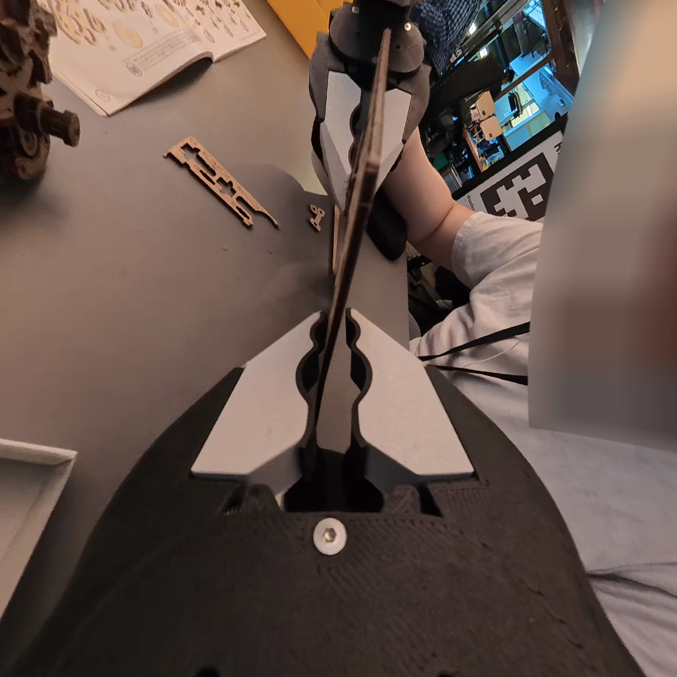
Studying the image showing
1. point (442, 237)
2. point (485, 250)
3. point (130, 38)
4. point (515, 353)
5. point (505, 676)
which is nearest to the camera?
point (505, 676)

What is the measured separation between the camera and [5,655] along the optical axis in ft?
0.279

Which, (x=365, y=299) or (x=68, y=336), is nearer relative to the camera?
(x=68, y=336)

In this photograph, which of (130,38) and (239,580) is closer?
(239,580)

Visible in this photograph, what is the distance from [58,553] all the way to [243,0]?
20.40 inches

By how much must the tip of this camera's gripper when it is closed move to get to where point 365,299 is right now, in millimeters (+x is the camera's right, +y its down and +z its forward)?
(31, -30, 169)

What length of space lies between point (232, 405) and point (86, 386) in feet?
0.273

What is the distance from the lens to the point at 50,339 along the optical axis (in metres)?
0.115

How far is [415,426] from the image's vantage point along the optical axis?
75 millimetres

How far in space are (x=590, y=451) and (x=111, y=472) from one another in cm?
33.6

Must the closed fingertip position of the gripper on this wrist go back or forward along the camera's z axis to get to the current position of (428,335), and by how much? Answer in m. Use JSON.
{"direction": "forward", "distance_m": 0.281}

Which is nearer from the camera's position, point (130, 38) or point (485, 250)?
point (130, 38)

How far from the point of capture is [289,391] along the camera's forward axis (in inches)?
3.39

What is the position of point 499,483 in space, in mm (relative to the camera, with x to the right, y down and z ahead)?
(35, 32, 62)

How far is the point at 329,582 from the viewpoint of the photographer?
0.045 meters

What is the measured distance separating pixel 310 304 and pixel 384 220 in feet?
0.703

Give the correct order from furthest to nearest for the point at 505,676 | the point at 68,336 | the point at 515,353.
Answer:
the point at 515,353 > the point at 68,336 > the point at 505,676

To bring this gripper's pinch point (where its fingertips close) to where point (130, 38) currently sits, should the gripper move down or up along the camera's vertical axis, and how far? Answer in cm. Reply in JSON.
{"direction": "up", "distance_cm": 17.5}

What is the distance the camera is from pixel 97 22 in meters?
0.167

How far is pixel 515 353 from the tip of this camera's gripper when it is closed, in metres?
0.259

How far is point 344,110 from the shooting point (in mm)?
201

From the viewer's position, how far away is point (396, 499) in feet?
0.192

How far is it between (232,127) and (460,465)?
29.9cm

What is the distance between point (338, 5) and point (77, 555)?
0.584 m

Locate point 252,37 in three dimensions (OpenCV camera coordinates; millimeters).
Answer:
(-95, -333, 314)

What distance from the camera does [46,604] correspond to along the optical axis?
0.093m

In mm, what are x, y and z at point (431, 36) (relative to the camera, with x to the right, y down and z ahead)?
(453, -1479, 1391)
